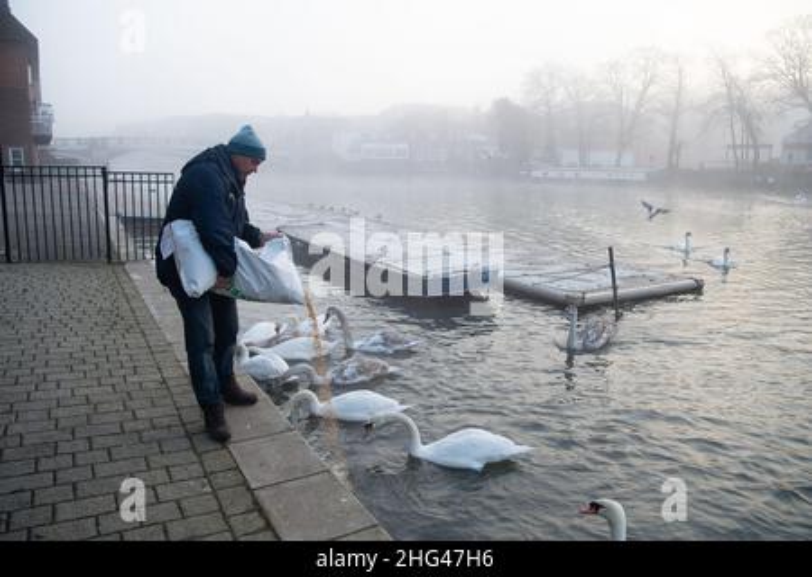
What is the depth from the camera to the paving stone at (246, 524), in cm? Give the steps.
Edge pixels: (230, 525), (266, 525)
Physical span across the view ≈ 20.8 cm
Span in pixels = 266 - 230 = 36 px
Focal length ≈ 670 px
Depth = focal length · physical span / span in pixels = 670 · 20.8 / 36 = 387.1 cm
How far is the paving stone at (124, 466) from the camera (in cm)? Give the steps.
Edge pixels: (94, 467), (147, 467)
Physical span across the view ≈ 34.8 cm
Span in pixels = 147 - 94 = 53 px
Depth = focal length · physical span / span in pixels = 670 · 34.8 / 53 = 439.9 cm
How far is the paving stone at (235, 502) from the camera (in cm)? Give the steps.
Edge pixels: (221, 506), (252, 497)
Physical span across the view ≈ 19.8 cm
Span in pixels = √((252 - 221)² + (506 - 497)²) = 32 px
Depth = focal length · physical span / span in pixels = 670 · 19.8 / 32 = 414.6 cm
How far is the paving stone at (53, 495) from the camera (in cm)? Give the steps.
Edge pixels: (34, 496), (73, 492)
Physical span across the view ≈ 23.7 cm
Span in pixels = √((73 - 34)² + (496 - 492)²) = 39 px
Depth = focal length · physical span / span in pixels = 670 · 23.7 / 39 = 407.2 cm
